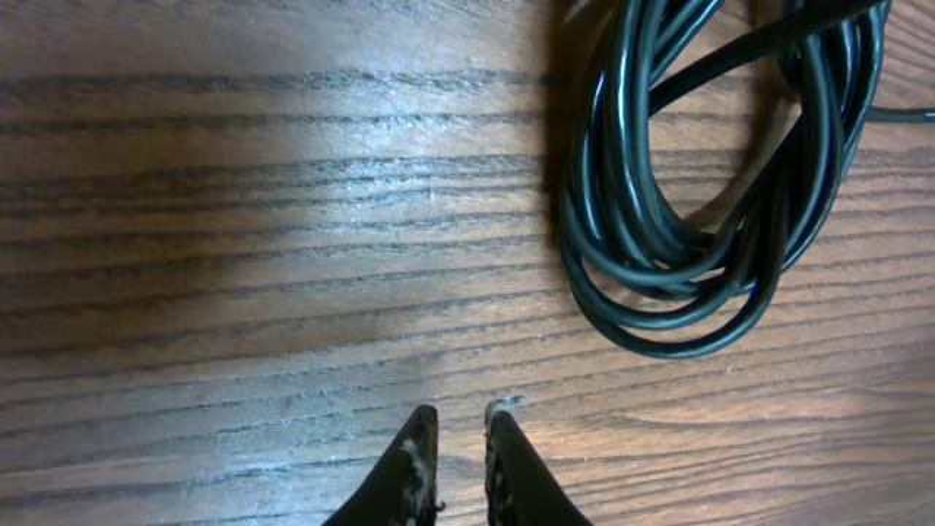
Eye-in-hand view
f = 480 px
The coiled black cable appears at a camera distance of 11.1cm.
